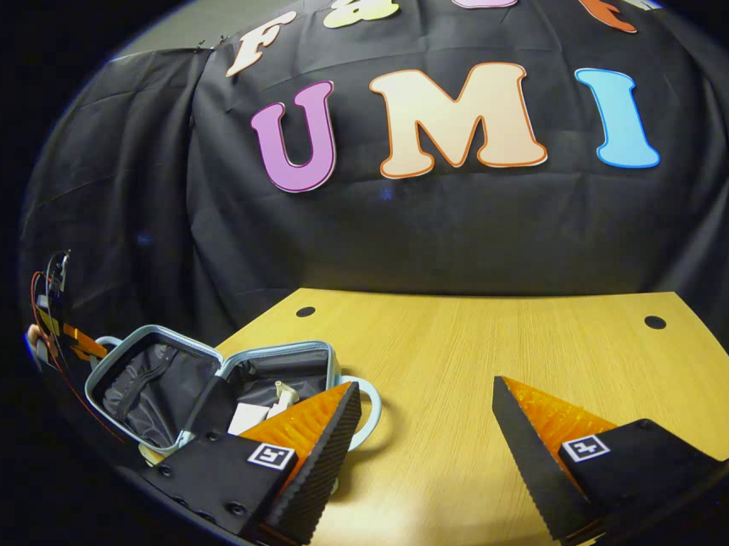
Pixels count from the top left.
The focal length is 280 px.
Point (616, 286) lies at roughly 18.3 inches from the camera.
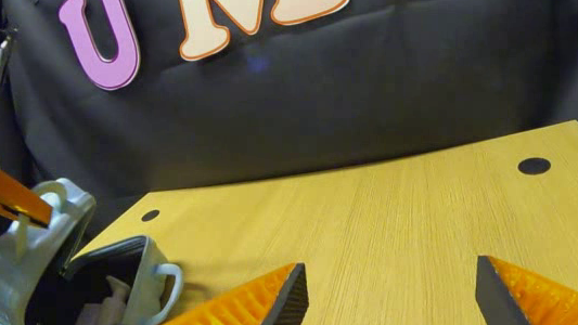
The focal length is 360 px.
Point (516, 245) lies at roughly 14.8 inches from the camera.
